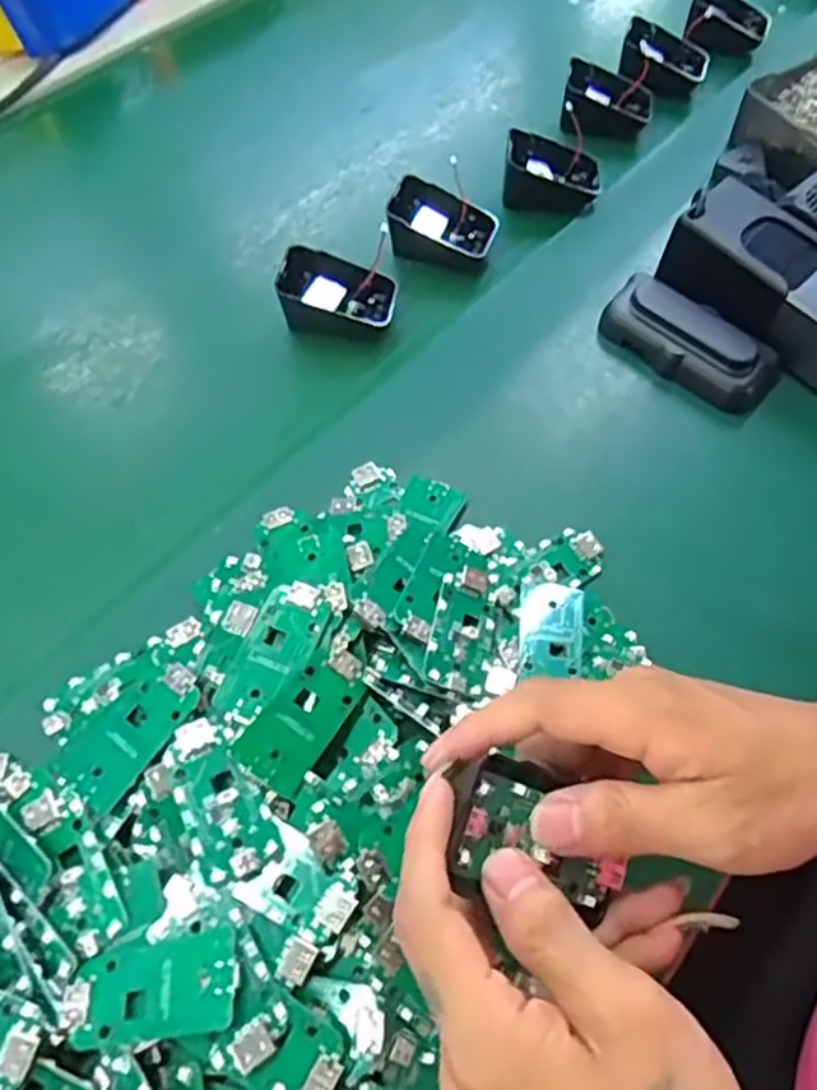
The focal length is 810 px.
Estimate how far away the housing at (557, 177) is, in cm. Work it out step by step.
Opposite edges: (504, 172), (598, 172)
Real span ≈ 6.6 cm
Span in the image = 598 - 504 = 94 px
Depth = focal length * real span / span in the image = 810 * 6.6 / 94 = 56.9 cm
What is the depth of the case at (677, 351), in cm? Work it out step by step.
Opposite edges: (612, 297), (766, 395)
Real span ≈ 11.1 cm
Span in the image = sqrt((766 - 612)^2 + (395 - 297)^2) = 183 px
Depth = focal length * real span / span in the image = 810 * 11.1 / 183 = 49.1 cm
